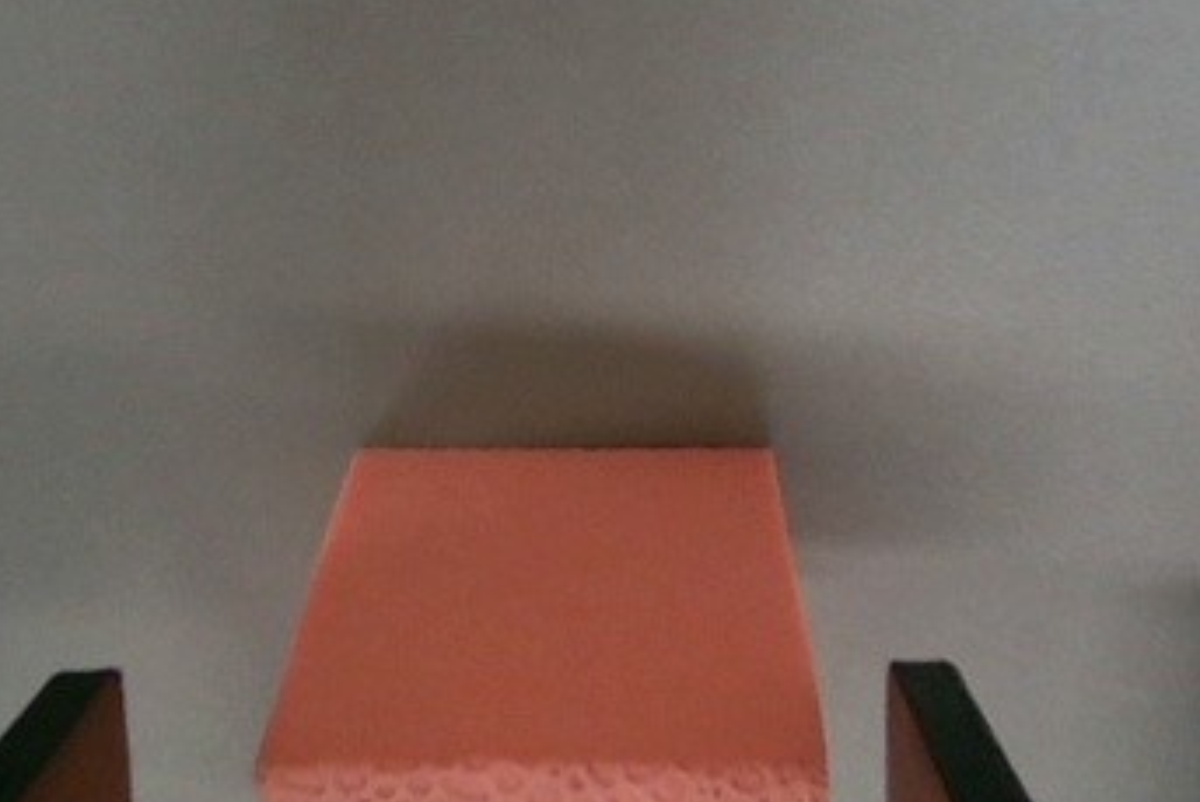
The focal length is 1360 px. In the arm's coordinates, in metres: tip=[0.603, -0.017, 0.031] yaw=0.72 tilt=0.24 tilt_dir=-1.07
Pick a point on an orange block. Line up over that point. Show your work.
Orange block: pixel (544, 765)
Going straight down, the gripper lands at: (507, 694)
Offset right in the picture ≈ 0.006 m
Offset up in the picture ≈ 0.010 m, ignoring height (the point only appears below the landing spot because of the viewpoint)
Picture right, in the arm's axes = (cos(yaw), sin(yaw)) = (cos(0.72), sin(0.72)) = (0.752, 0.659)
Picture up, in the arm's axes = (-sin(yaw), cos(yaw)) = (-0.659, 0.752)
Move = offset right × picture right + offset up × picture up = 0.006 × (0.752, 0.659) + 0.010 × (-0.659, 0.752) = (-0.002, 0.011) m
Goal = tip + move = (0.603, -0.017) + (-0.002, 0.011) = (0.601, -0.006) m
Distance to move = √((-0.002)² + 0.011²) = 0.011 m
Already lined up (within 0.02 m)? 0.011 < 0.02, so yes
